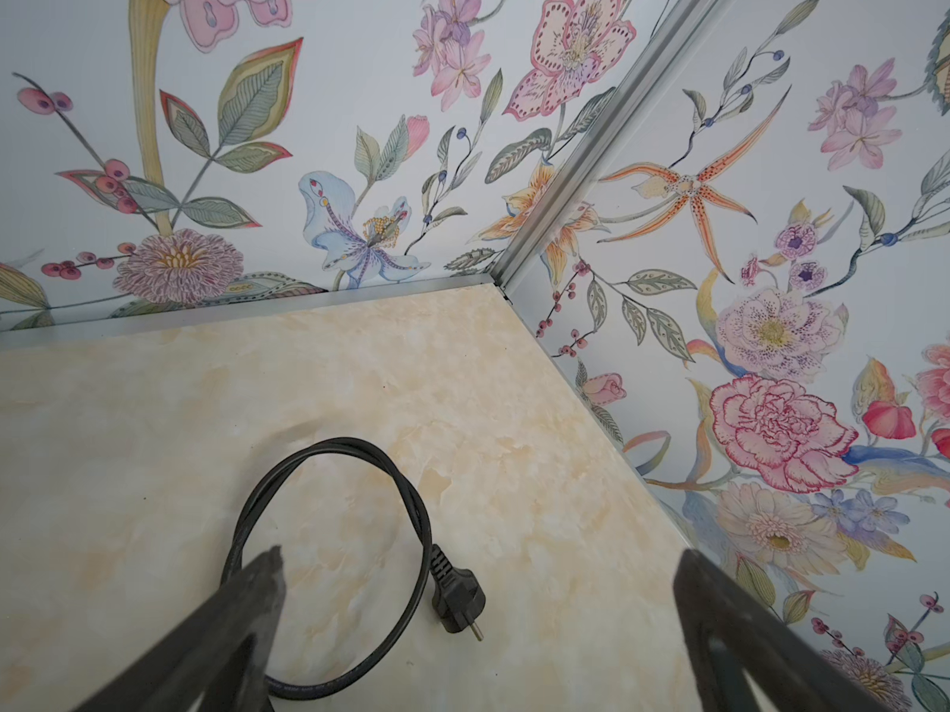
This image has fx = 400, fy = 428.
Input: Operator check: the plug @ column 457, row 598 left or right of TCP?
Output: Left
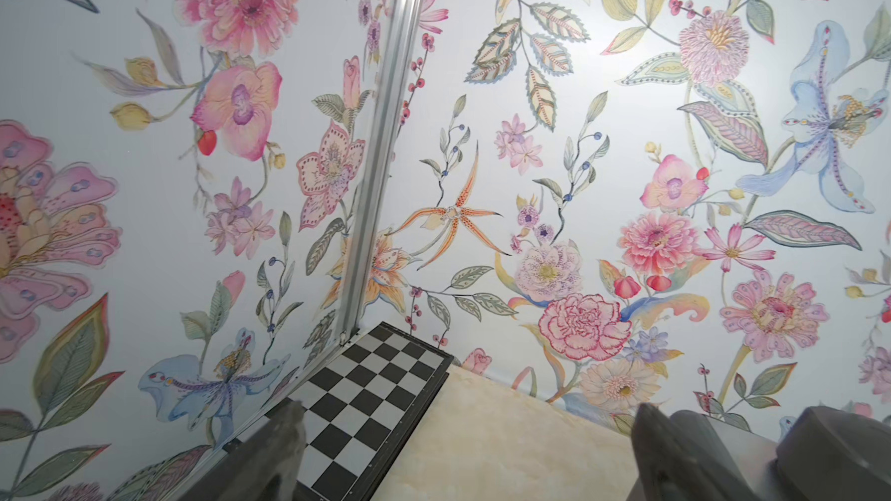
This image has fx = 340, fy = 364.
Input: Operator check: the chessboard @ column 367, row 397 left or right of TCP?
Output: Left
